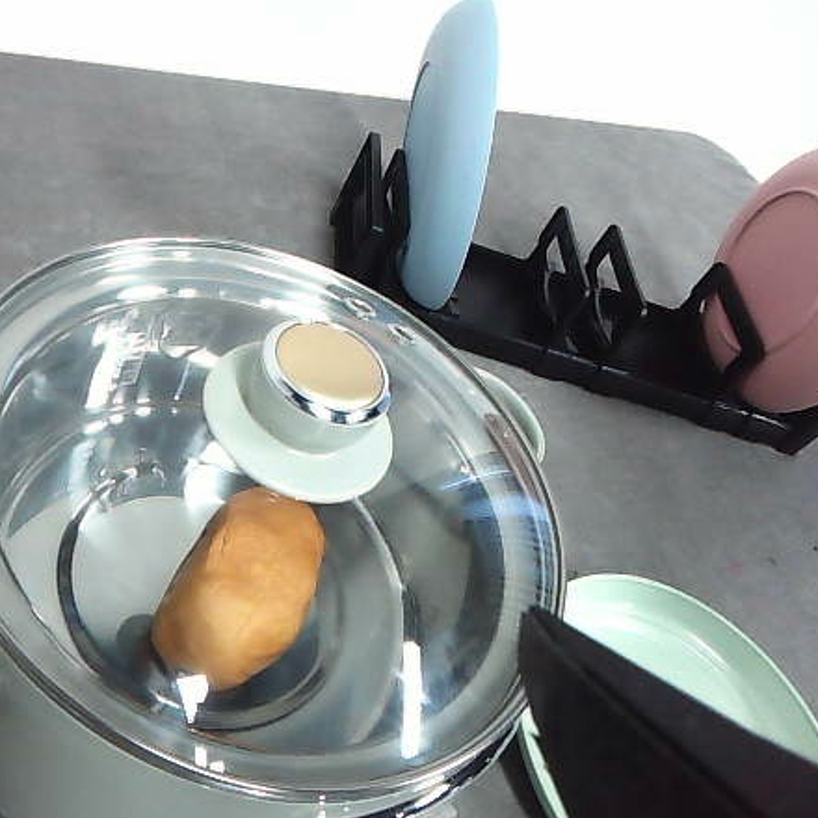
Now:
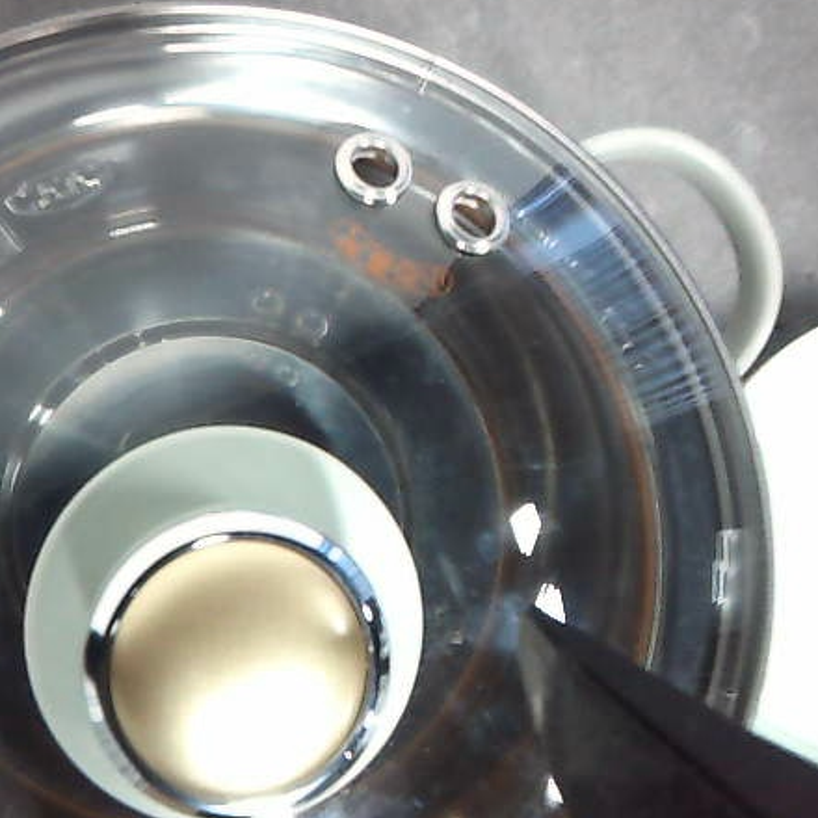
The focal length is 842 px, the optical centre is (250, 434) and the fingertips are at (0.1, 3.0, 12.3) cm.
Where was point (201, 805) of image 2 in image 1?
[325, 405]
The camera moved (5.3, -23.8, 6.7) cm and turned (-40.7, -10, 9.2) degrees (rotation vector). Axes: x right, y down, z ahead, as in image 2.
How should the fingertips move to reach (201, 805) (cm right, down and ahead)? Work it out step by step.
Match in image 1: (325, 405)
Lens distortion: small
Without the rotation = (325, 405) rotated by (40.7, 10, -9.2) degrees = (470, -394)
Parallax in y = -394 − 805 = -1199 px
Pixels from centre = -394 − 434 = -828 px
Depth = (focal length × move down − pixels from centre × move ahead) ÷ parallax = (842 × (-23.8) − (-828) × 6.7) ÷ (-1199) = (-20039.6 − (-5547.6)) ÷ (-1199) = -14492 ÷ (-1199) = 12.1 cm
Right of the camera = (x − centre x) × depth ÷ focal length = (201 − 250) × 12.1 ÷ 842 = -0.7 cm
Down from the camera = (y − centre y) × depth ÷ focal length = (805 − 434) × 12.1 ÷ 842 = 5.3 cm
From the fingertips = (right, down, depth) − fingertips = (-0.7, 5.3, 12.1) − (0.1, 3.0, 12.3) = (-0.8, 2.3, -0.2) cm
Between the fingers? no
